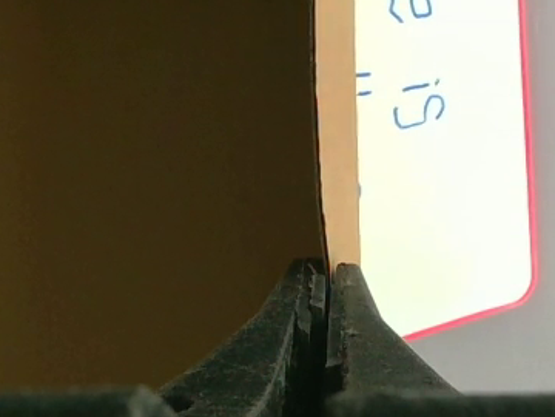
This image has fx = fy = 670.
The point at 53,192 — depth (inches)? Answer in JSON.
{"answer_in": 9.2}
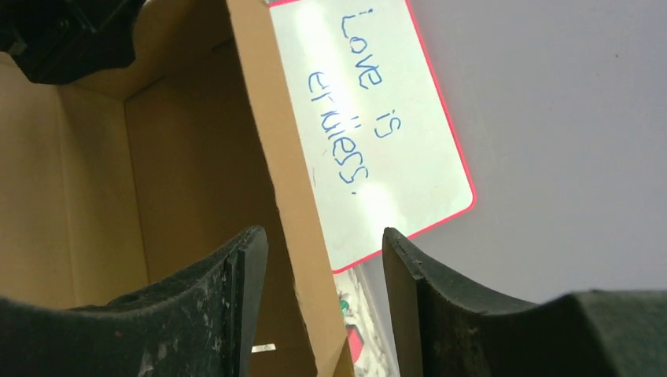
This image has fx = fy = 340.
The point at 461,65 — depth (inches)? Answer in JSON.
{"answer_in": 22.3}
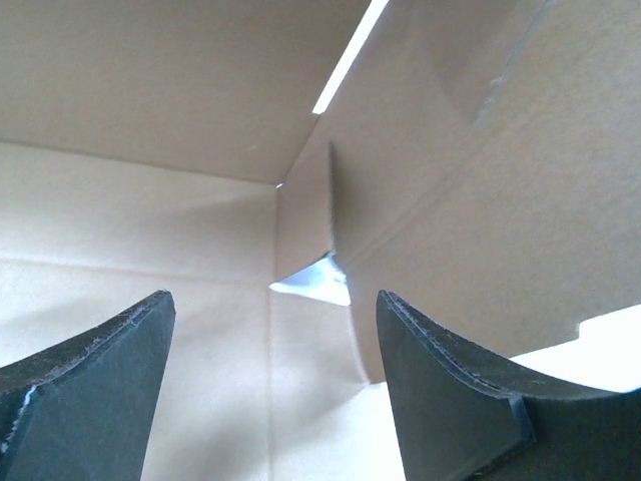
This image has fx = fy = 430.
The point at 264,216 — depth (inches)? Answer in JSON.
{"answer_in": 9.7}
